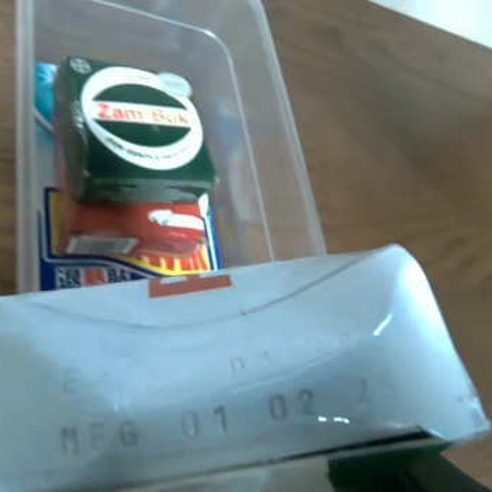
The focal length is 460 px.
Operator: The container located at (x=199, y=39) - up or down from the gripper axis in the wrist image? Use a full sentence.
Robot: From the wrist cam's viewpoint, getting the tool on the container located at (x=199, y=39) means going up.
Operator: what's the side-to-side gap from the fingers to the container located at (x=199, y=39)
Use a full sentence.
Robot: The side-to-side move that centers the gripper on the container located at (x=199, y=39) is 0.004 metres to the left.
Operator: How far does the arm still need to advance before the fingertips are even with the container located at (x=199, y=39)? Use a full sentence.
Robot: The container located at (x=199, y=39) lies ahead of the gripper tips, along the gripper axis, by 0.231 metres.
